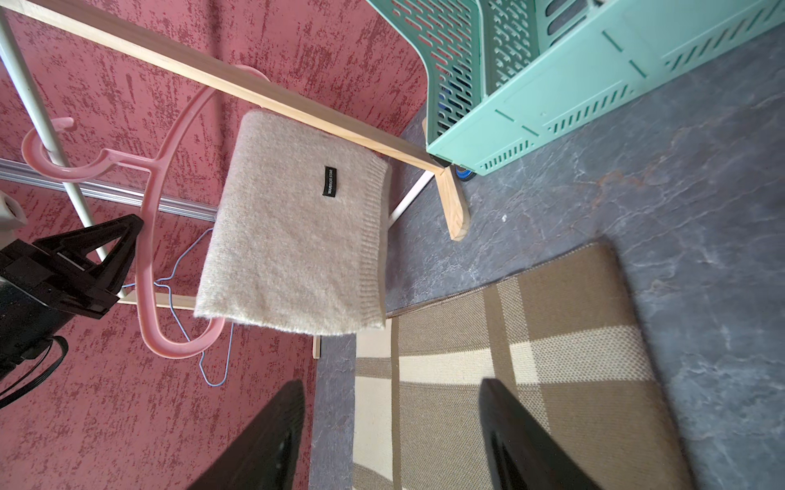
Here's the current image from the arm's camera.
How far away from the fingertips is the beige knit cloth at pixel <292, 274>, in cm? Something like 32.4 cm.
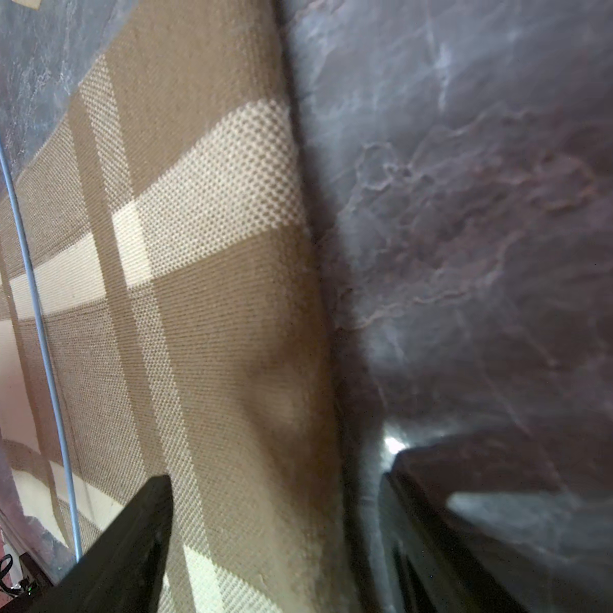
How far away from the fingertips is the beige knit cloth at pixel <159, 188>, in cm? Something like 10.4 cm.
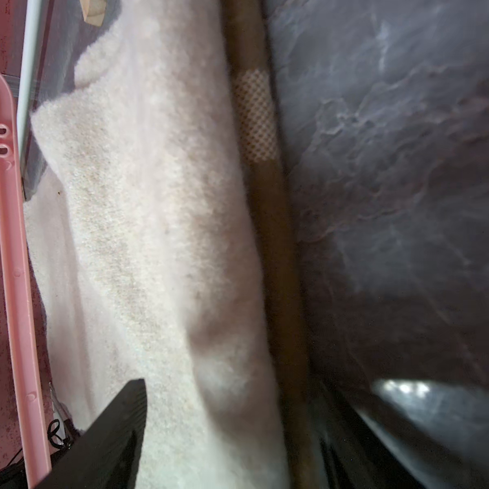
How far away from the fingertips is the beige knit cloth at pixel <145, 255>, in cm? Something like 7.5 cm.
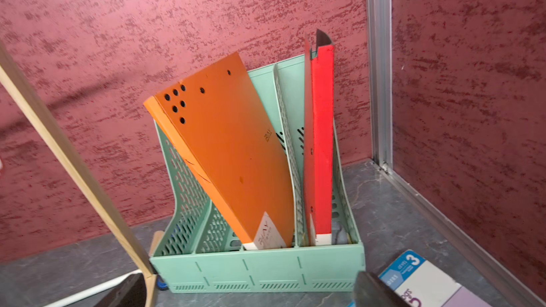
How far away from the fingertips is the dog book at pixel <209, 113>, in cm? Something like 24.7 cm.
